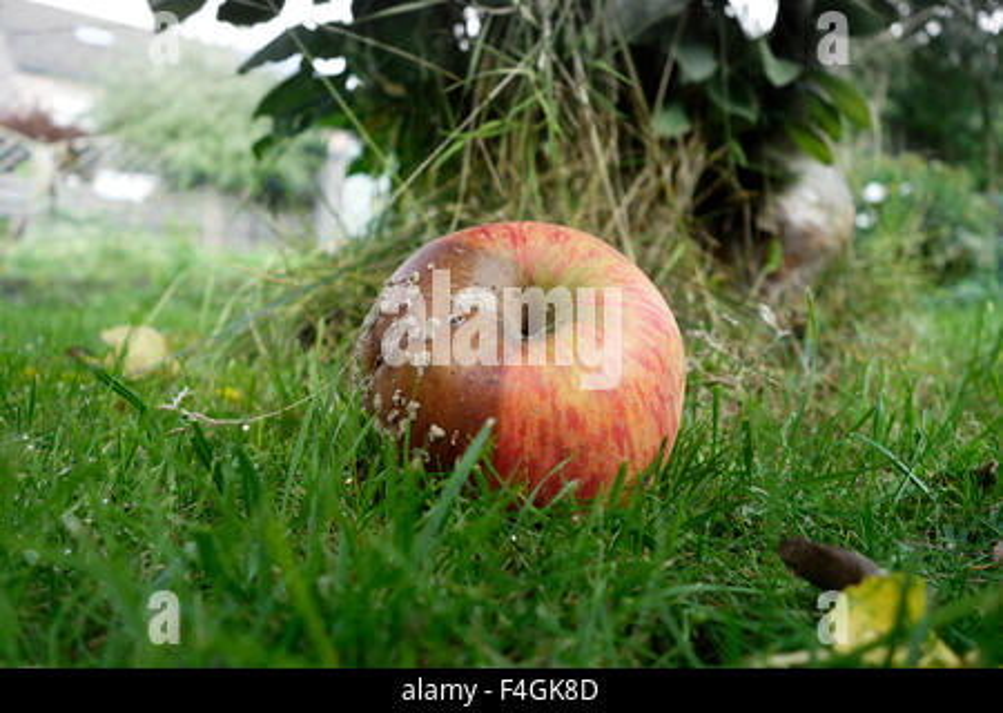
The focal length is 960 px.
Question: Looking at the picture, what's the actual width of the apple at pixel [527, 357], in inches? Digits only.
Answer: 3.3

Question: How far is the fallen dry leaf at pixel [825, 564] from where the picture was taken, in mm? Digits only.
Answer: 198

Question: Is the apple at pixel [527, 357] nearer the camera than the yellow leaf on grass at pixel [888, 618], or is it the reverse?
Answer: yellow leaf on grass

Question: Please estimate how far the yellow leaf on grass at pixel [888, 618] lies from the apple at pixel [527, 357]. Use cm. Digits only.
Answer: 10.2

